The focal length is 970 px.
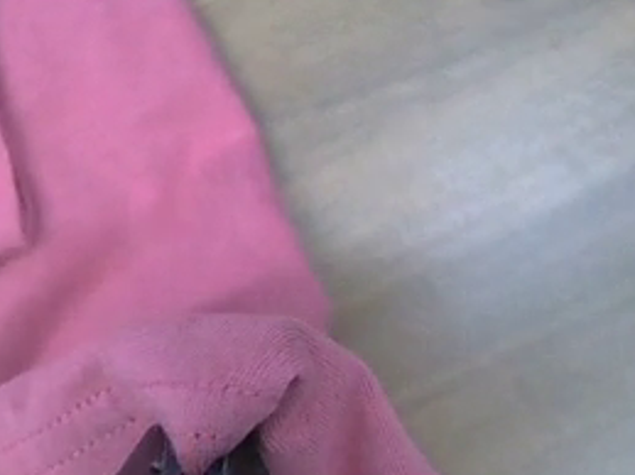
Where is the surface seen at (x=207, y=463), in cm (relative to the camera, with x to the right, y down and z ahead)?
(-1.4, 2.9, 12.0)

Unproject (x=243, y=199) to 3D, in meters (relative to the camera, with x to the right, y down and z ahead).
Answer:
(-0.017, -0.009, 0.226)

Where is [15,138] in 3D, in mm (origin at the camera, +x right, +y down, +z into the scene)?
(-72, -24, 229)

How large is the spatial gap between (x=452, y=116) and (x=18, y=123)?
0.10 metres

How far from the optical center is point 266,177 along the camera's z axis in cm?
22.8

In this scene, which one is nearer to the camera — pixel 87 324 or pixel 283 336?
pixel 283 336

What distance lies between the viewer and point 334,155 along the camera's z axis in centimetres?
22.9

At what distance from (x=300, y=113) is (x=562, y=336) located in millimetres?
79

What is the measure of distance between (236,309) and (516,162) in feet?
0.24

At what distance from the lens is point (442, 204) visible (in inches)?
8.96

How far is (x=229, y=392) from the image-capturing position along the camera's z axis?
5.44 inches

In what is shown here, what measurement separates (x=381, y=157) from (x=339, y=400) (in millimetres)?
81

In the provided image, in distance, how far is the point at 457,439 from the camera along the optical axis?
0.734ft

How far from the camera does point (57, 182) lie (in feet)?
0.74

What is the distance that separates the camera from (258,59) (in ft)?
0.76

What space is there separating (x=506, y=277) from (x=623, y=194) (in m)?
0.03

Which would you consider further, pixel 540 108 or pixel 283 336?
pixel 540 108

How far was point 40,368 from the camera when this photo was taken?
0.21 m

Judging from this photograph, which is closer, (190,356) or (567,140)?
(190,356)

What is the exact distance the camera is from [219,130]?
229mm

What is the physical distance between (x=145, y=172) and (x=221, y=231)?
23mm
